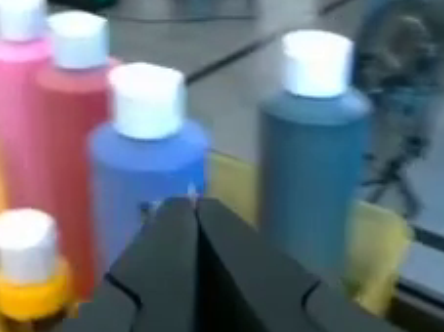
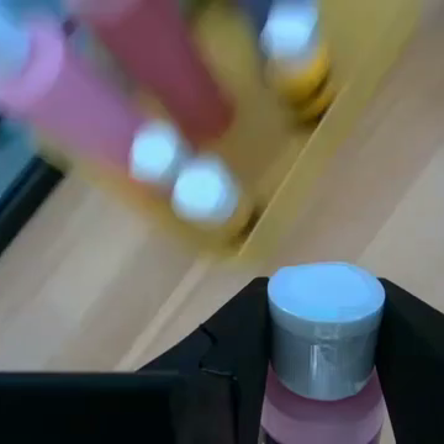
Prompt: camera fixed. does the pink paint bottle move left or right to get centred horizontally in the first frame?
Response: Right.

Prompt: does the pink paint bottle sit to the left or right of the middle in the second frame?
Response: Left.

